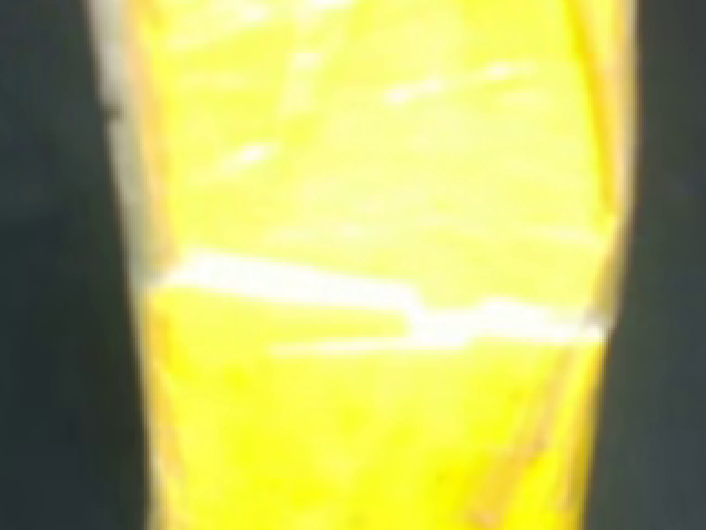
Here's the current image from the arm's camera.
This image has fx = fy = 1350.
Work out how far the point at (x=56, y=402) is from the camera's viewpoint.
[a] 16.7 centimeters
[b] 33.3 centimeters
b
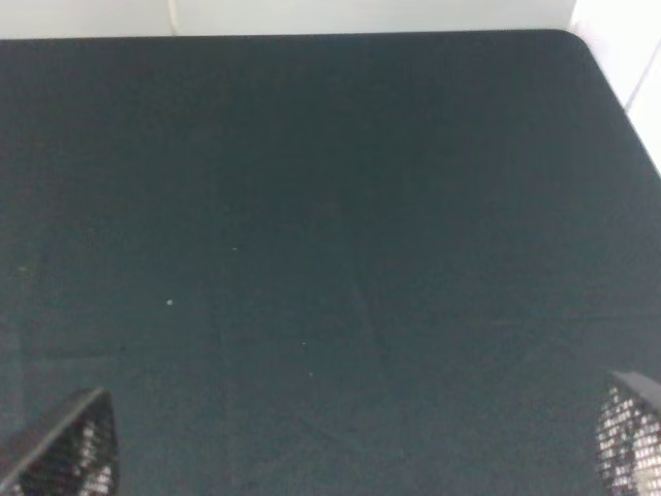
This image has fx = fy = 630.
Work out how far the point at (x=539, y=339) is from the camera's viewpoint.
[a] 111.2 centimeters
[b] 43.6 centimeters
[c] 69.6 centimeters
b
